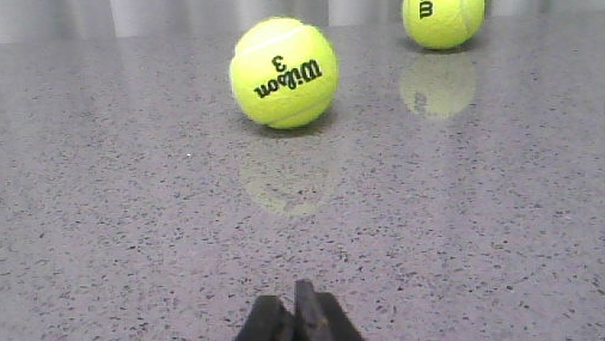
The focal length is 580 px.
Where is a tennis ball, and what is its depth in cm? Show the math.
Position in the image: (283, 67)
Opposite edges: (283, 18), (283, 128)
Size in pixels = 128 - 18 = 110 px
True size ≈ 6.6 cm
Distance from the camera = focal length * true size / size in pixels = 580 * 6.6 / 110 = 34.8 cm
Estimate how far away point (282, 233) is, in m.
0.267
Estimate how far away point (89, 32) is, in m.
0.644
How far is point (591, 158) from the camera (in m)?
0.314
